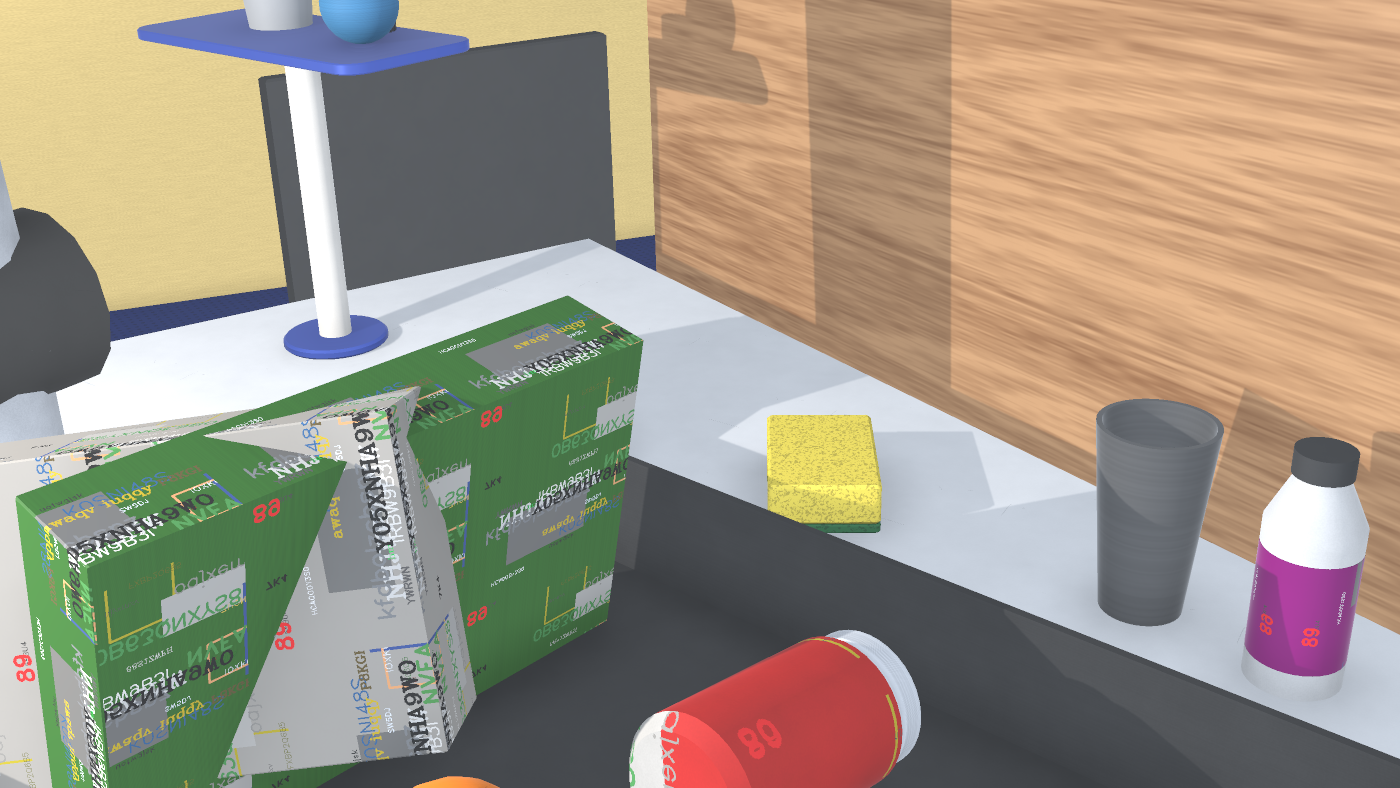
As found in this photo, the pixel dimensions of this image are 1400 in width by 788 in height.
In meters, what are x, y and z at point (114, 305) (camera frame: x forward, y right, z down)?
(3.636, -1.407, -0.213)

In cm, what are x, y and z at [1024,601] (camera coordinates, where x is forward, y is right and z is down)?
(85.9, 18.4, 11.8)

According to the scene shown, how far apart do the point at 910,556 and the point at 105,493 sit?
48.2 cm

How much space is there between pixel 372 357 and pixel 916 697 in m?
0.689

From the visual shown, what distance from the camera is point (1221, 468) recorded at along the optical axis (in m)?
1.004

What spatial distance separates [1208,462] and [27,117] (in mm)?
3239

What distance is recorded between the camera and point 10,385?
807 millimetres

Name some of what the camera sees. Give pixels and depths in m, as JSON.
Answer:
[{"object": "bottle", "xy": [1307, 576], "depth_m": 0.739}, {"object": "box", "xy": [239, 525], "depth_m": 0.602}]

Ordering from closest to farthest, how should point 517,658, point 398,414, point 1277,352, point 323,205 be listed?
1. point 398,414
2. point 517,658
3. point 1277,352
4. point 323,205

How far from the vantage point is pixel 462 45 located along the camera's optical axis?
1.107m

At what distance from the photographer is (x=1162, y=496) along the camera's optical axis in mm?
793

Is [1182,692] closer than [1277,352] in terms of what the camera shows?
Yes

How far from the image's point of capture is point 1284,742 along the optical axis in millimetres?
632

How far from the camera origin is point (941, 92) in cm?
114.3

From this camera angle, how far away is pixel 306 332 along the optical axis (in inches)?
49.31

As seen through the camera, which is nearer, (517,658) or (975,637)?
(975,637)

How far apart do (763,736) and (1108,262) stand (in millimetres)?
570

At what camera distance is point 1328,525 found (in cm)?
73.0
